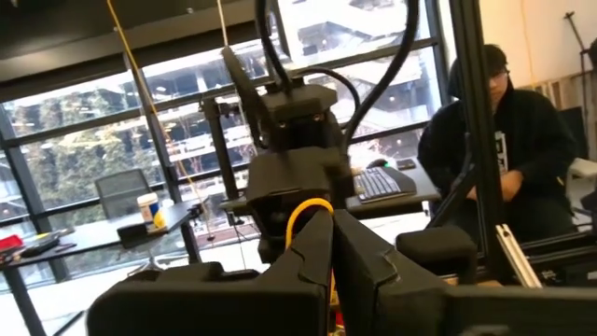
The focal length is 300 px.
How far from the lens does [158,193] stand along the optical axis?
325.3cm

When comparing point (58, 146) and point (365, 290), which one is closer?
point (365, 290)

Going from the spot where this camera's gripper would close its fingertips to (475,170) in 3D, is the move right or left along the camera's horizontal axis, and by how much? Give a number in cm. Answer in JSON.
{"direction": "right", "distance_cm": 30.9}

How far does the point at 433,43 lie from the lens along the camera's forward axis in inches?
127.44

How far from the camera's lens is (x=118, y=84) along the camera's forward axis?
3.07 m

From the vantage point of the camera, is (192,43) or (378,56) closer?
(192,43)

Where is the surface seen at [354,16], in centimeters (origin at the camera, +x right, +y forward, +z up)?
(56.1, 314.1, 161.6)

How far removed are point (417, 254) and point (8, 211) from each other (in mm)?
4487

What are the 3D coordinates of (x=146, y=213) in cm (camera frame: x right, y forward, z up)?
(-91.2, 177.5, -25.0)

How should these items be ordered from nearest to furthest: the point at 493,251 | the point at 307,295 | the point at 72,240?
the point at 307,295 < the point at 493,251 < the point at 72,240

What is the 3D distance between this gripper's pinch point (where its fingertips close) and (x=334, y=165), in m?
0.07

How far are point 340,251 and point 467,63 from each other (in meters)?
0.55

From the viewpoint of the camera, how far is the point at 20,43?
2856 mm

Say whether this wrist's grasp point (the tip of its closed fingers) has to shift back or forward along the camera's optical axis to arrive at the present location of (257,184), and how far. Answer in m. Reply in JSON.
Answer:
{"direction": "forward", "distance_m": 0.065}

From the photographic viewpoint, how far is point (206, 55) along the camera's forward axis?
304.0 centimetres

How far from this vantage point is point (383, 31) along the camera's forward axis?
3.17 m

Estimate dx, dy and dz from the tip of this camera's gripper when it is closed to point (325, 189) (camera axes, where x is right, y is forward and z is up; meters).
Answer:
(0.003, 0.054, 0.009)

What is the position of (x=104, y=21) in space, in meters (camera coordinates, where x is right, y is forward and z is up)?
(-1.879, 2.844, 1.419)

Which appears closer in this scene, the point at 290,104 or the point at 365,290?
the point at 365,290

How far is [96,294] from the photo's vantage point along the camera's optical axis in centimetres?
283.4

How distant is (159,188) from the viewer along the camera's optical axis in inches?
127.95

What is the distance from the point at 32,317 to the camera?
228.9cm

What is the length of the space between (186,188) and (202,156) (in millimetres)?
390

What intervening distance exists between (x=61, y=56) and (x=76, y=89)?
32.4cm

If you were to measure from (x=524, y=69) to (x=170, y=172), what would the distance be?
3539mm

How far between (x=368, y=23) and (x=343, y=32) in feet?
0.91

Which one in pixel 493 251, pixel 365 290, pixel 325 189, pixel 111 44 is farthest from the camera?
pixel 111 44
